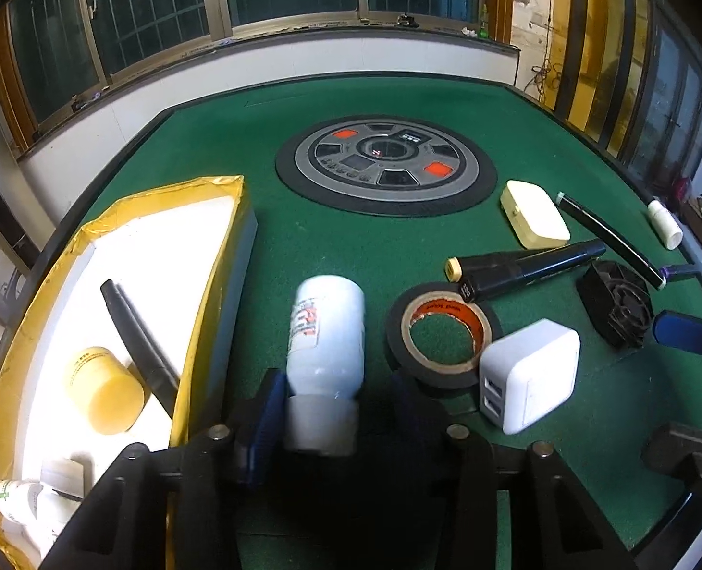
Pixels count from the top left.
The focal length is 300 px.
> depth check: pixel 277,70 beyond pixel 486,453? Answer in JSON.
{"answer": true}
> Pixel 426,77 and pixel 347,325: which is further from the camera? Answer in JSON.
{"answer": "pixel 426,77"}
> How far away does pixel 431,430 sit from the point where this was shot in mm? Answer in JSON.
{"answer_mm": 79}
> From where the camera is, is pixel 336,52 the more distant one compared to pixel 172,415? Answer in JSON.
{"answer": true}
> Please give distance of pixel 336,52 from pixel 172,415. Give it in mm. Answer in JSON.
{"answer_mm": 1372}
